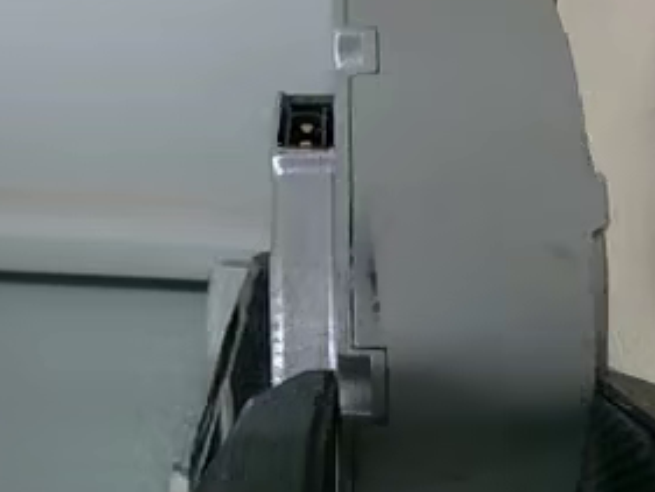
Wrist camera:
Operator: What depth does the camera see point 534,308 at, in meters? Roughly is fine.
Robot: Approximately 0.09 m.
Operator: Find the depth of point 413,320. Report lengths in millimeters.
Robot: Depth: 89 mm.
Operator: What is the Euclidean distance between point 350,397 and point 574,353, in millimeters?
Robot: The distance is about 22 mm.
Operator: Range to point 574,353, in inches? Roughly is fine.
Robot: Depth: 3 in.
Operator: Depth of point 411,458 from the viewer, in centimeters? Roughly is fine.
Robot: About 9 cm.
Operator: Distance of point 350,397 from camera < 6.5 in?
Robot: Yes
